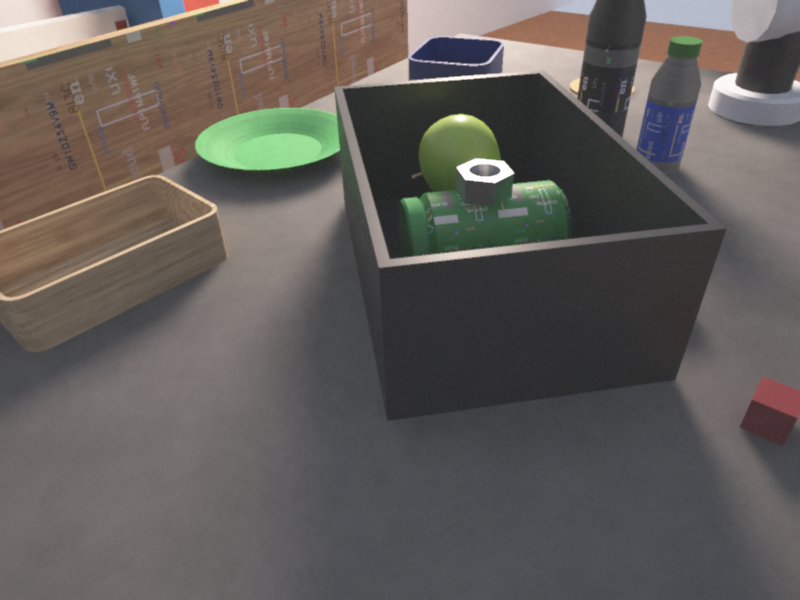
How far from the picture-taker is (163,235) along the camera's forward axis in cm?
50.3

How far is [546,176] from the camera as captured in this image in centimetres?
59.8

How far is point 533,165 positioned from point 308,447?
385mm

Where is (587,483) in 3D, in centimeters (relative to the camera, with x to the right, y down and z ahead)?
(10.9, 10.7, 36.1)

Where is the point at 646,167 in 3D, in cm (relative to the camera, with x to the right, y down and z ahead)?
(16.6, -8.9, 41.8)

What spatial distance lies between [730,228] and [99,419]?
0.556 m

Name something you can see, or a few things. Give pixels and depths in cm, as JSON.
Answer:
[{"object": "plate", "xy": [271, 140], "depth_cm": 76.6}, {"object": "tray", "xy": [96, 240], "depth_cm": 57.6}]

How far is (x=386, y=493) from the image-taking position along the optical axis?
14.13 inches

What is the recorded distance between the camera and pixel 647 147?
66.4 centimetres

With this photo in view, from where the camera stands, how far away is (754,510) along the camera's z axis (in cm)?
34.4

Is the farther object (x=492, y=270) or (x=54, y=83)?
(x=54, y=83)

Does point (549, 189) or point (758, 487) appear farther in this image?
point (549, 189)

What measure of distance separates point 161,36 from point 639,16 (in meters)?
0.575

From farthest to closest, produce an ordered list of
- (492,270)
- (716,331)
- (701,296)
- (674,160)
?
(674,160), (716,331), (701,296), (492,270)

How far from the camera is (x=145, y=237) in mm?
590

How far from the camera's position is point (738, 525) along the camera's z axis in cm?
33.7

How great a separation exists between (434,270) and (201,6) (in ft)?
8.535

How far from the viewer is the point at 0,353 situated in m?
0.466
